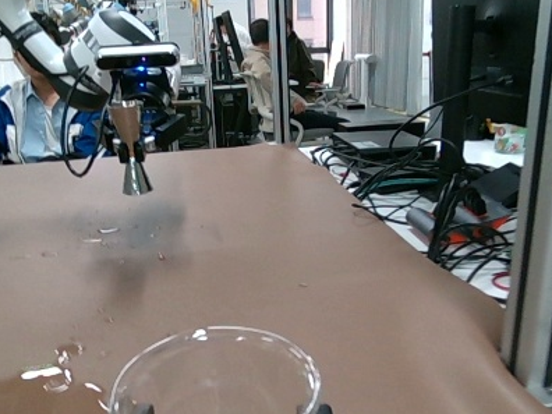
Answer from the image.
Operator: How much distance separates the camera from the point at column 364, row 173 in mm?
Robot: 1113 mm.
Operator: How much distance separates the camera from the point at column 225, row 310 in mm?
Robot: 587 mm.
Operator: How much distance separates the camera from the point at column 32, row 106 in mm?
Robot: 2099 mm.
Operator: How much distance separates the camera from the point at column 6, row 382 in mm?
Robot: 469 mm.
